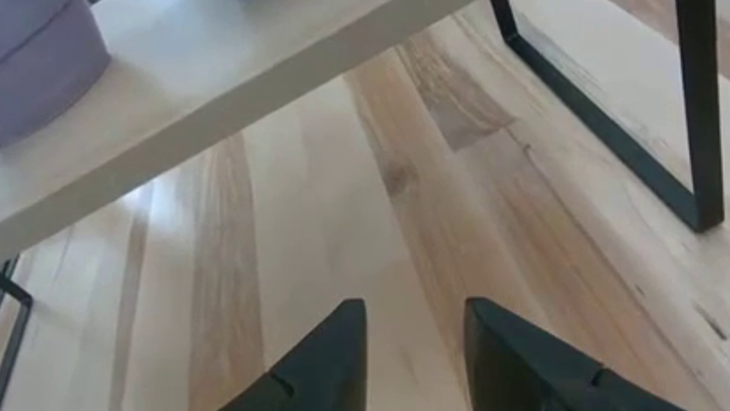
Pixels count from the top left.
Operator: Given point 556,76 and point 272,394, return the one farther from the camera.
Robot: point 556,76
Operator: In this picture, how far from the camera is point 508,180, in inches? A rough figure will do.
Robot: 12
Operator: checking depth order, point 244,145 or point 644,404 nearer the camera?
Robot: point 644,404
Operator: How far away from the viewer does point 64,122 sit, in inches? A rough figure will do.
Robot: 8
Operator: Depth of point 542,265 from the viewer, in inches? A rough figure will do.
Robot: 10
